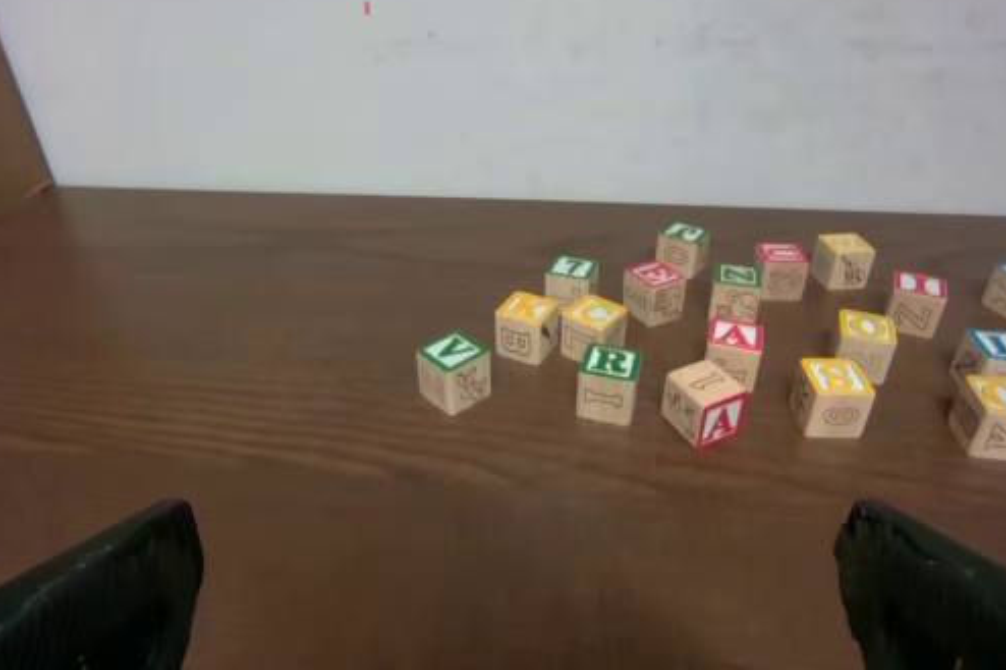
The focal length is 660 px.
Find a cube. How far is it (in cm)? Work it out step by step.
Location: (705, 398)
Opposite edges: (671, 371), (734, 434)
Apparent size = √((734 - 671)² + (434 - 371)²) = 89 px
Real size ≈ 4.6 cm
Distance from the camera = focal length × real size / apparent size = 660 × 4.6 / 89 = 34.1 cm
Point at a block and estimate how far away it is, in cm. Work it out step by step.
Location: (457, 355)
Opposite edges: (451, 332), (457, 412)
Apparent size = √((457 - 451)² + (412 - 332)²) = 80 px
Real size ≈ 4.4 cm
Distance from the camera = focal length × real size / apparent size = 660 × 4.4 / 80 = 36.3 cm
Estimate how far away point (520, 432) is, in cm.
35.4
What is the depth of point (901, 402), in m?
0.371
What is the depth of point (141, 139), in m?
0.654
